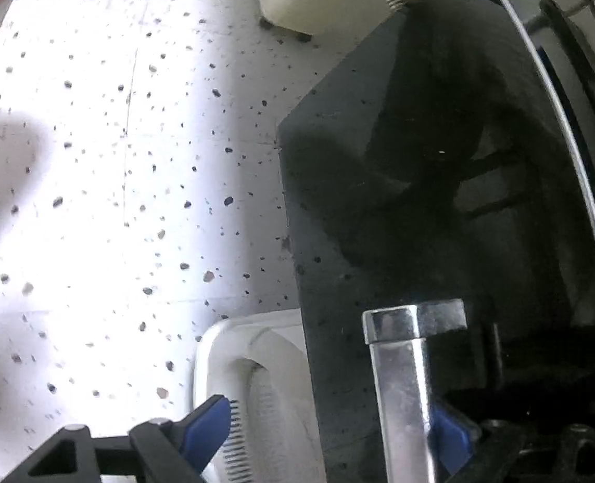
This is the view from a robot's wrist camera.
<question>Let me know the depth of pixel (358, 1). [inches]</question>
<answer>I'd estimate 29.6 inches.</answer>
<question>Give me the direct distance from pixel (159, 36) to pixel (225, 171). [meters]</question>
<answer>Around 0.394 meters.</answer>
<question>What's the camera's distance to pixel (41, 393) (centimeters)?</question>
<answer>That's 50.8 centimeters.</answer>
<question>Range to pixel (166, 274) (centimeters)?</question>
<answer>I'd say 66.2 centimeters.</answer>
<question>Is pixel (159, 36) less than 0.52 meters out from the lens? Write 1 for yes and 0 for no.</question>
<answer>0</answer>
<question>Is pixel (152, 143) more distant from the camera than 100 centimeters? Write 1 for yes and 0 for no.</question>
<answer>0</answer>
